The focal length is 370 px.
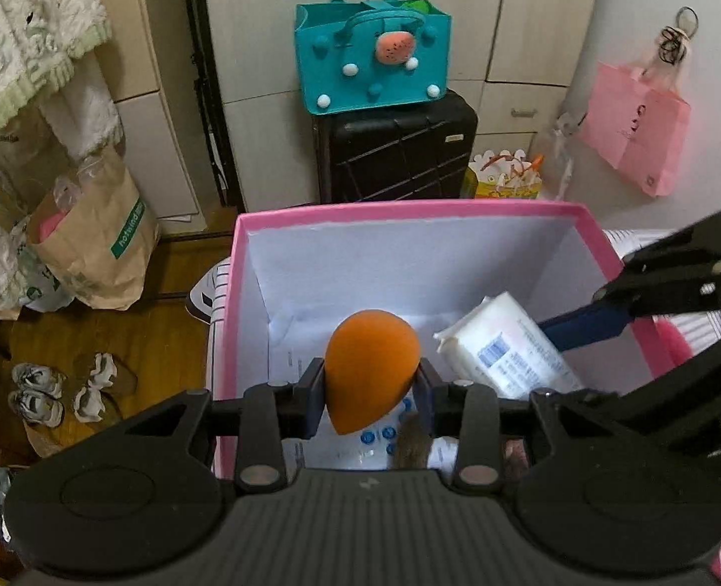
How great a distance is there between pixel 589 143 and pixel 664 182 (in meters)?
0.275

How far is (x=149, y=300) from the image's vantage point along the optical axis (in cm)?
103.6

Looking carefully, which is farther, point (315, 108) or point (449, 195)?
point (449, 195)

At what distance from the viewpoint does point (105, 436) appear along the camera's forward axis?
0.203 feet

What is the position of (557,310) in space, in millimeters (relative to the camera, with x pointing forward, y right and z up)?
(233, 136, -13)

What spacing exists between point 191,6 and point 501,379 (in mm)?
1079

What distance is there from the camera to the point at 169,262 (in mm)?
1123

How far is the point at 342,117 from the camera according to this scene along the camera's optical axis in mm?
685

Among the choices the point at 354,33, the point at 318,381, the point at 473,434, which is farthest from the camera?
the point at 354,33

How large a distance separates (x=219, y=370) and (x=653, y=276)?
17.9 centimetres

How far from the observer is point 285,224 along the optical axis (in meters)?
0.186

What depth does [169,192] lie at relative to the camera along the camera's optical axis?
3.372 ft

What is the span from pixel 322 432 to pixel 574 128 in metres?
1.180

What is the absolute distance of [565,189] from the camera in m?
1.091

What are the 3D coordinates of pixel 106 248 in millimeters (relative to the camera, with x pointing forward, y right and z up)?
(724, -595, 98)

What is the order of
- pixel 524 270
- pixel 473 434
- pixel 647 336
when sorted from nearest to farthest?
1. pixel 473 434
2. pixel 647 336
3. pixel 524 270

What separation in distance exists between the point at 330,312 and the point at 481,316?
0.402 ft

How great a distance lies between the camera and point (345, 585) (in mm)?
38

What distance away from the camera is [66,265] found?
0.655 meters

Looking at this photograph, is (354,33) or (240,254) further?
(354,33)

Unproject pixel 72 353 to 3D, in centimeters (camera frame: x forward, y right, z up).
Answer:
(90.4, -90.4, -19.8)

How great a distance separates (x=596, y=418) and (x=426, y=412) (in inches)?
2.12

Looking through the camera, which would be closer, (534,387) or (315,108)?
(534,387)
